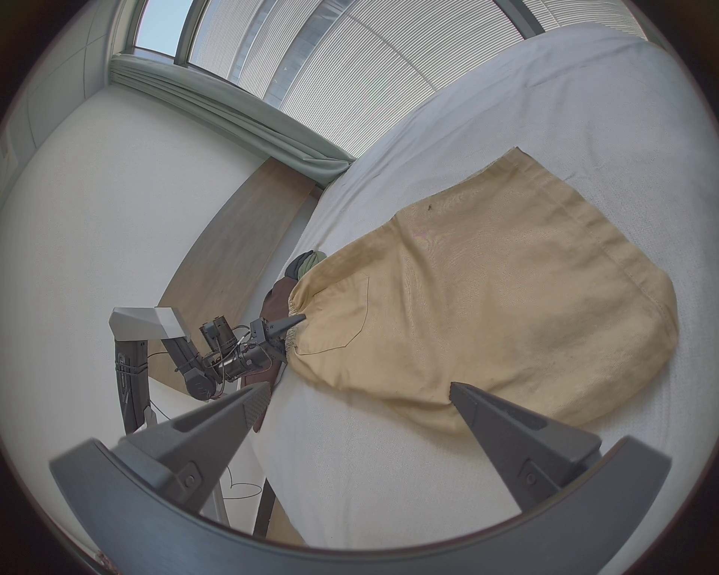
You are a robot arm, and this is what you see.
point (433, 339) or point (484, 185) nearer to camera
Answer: Point (433, 339).
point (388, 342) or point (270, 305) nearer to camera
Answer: Point (388, 342).
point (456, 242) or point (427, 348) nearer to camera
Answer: Point (427, 348).
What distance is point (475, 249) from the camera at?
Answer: Approximately 171 millimeters.
